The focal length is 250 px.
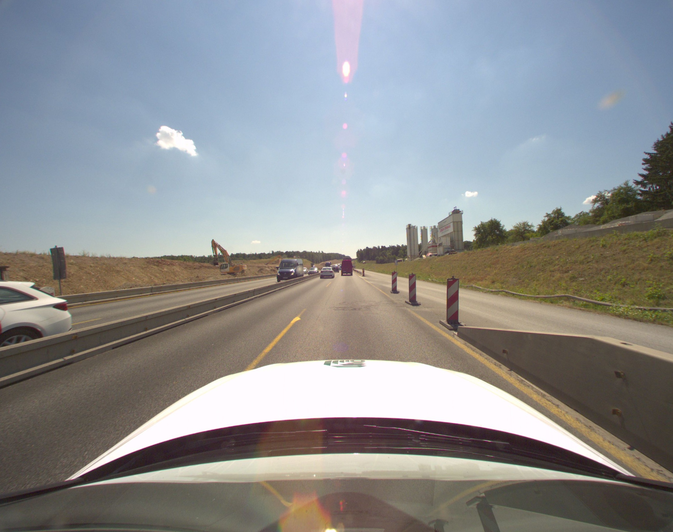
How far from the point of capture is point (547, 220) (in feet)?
223

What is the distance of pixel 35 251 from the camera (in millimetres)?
36381

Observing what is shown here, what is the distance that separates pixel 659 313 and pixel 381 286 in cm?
1335

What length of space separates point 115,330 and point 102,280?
4552 cm

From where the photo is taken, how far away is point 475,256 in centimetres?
2941

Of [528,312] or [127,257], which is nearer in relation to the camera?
[528,312]

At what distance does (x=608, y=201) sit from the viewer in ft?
191

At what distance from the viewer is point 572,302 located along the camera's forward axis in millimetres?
9926

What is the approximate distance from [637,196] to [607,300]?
6788cm

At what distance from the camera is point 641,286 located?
10391 millimetres

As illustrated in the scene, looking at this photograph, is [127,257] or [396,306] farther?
[127,257]

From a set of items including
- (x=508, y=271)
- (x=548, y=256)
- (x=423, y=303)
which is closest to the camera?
(x=423, y=303)

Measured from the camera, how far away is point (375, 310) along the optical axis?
8.71 m

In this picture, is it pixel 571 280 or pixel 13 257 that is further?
pixel 13 257

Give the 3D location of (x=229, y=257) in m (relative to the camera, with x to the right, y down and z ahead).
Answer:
(-23.16, -1.53, 52.25)

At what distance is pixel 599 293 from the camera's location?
10.3 meters

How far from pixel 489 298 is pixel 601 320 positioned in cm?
464

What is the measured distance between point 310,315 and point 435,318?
3.74 m

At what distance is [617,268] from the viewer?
40.7ft

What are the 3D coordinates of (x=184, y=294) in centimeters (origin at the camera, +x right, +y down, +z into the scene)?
(-980, 182, 1576)

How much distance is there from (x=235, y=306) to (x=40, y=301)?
588 centimetres

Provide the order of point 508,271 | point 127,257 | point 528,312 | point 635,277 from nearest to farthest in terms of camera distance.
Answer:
point 528,312, point 635,277, point 508,271, point 127,257

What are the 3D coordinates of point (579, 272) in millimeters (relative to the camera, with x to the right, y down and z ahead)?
(13296, 413, 14053)
